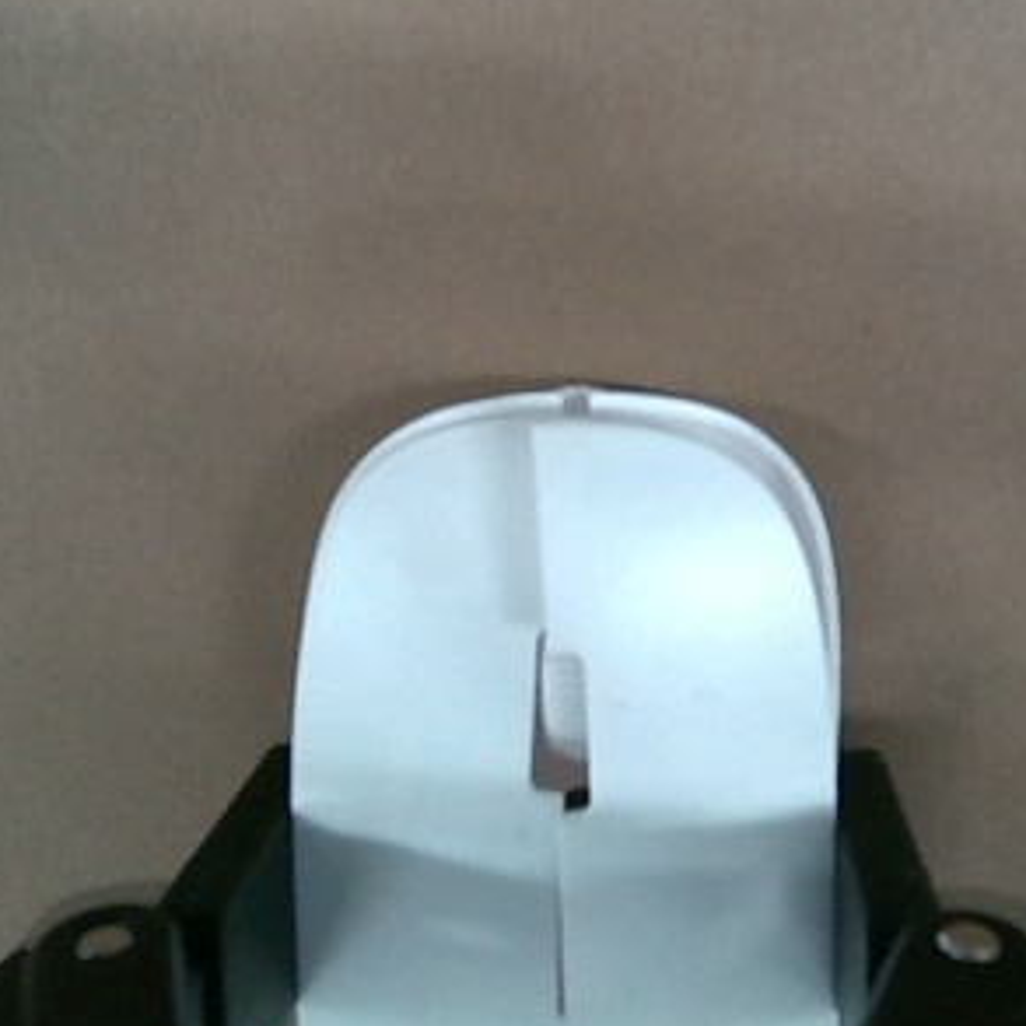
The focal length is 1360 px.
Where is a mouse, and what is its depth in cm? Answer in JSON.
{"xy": [565, 782], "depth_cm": 12.9}
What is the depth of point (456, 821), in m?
0.130
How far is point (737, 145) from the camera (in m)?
0.141
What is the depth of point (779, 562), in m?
0.128
